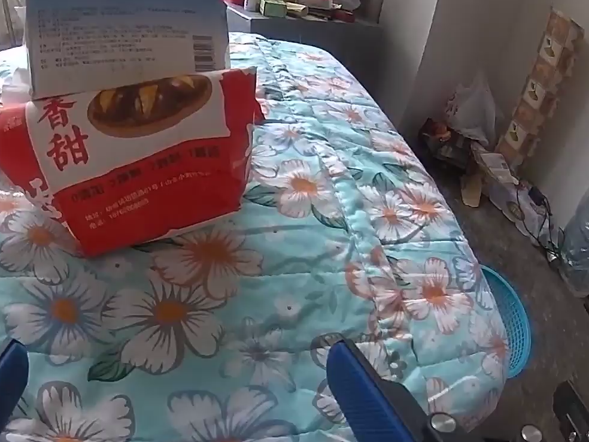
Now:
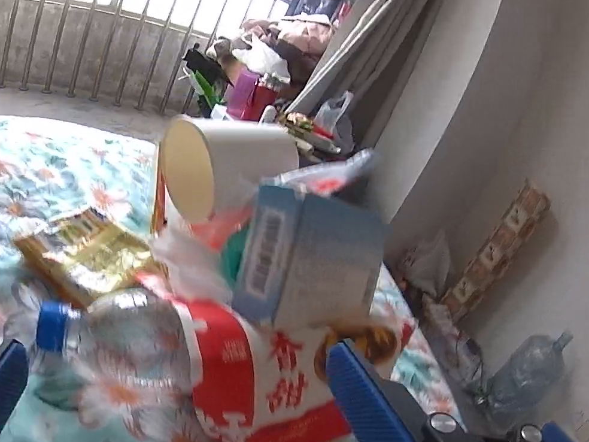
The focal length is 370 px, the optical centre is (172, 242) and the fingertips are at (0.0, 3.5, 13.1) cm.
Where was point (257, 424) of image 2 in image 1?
[55, 186]
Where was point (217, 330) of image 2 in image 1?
[5, 113]
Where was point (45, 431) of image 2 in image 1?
out of view
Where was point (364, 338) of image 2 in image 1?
[155, 85]
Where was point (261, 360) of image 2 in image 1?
[33, 122]
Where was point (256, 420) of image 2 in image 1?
[50, 181]
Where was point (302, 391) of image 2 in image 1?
[85, 144]
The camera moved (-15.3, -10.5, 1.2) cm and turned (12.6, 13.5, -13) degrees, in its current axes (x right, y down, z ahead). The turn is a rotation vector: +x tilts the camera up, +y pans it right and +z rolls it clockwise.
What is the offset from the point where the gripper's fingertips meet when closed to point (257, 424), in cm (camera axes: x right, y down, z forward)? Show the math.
In image 1: (55, 186)
Lens distortion: large, but it has little effect on this depth
Without the rotation = (55, 186) rotated by (-12.6, -13.5, 13) degrees = (-39, 228)
Disparity in x = -39 - 257 = -296 px
Pixels from centre = -39 - 172 = -211 px
Depth = (focal length · move right - pixels from centre · move ahead) / disparity = (370 · (-15.3) - (-211) · 1.2) / (-296) = (-5661 - (-253.2)) / (-296) = -5407.8 / (-296) = 18.3 cm
Right of the camera ≈ 4.7 cm
Down from the camera ≈ 10.1 cm
Offset = (right, down, depth) - fingertips = (4.7, 10.1, 18.3) - (0.0, 3.5, 13.1) = (4.7, 6.6, 5.2) cm
Between the fingers? no
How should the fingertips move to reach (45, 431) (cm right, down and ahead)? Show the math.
In image 1: out of view, so can't triangulate
Depth ≈ 18.1 cm
Right of the camera ≈ -7.2 cm
Down from the camera ≈ 10.7 cm
Offset = (right, down, depth) - fingertips = (-7.2, 10.7, 18.1) - (0.0, 3.5, 13.1) = (-7.2, 7.2, 5.0) cm
Between the fingers? no
